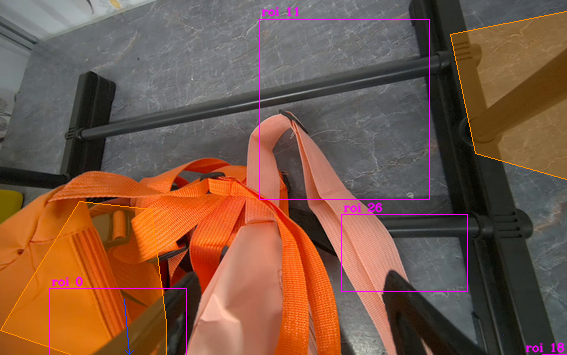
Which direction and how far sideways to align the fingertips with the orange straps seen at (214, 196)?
7.0 centimetres left
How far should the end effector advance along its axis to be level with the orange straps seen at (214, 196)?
9.6 centimetres
